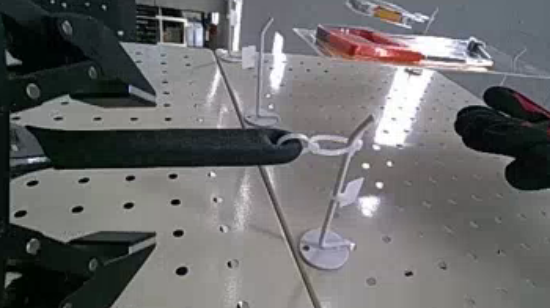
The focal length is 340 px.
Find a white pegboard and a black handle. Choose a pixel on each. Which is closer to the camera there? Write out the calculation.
White pegboard: pixel (484, 274), depth ≈ 23.5 cm
Black handle: pixel (165, 148), depth ≈ 13.1 cm
Depths: 13.1 < 23.5
Closer to the camera: black handle
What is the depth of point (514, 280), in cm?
23.6
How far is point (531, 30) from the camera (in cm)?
140.5
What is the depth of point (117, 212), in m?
0.215
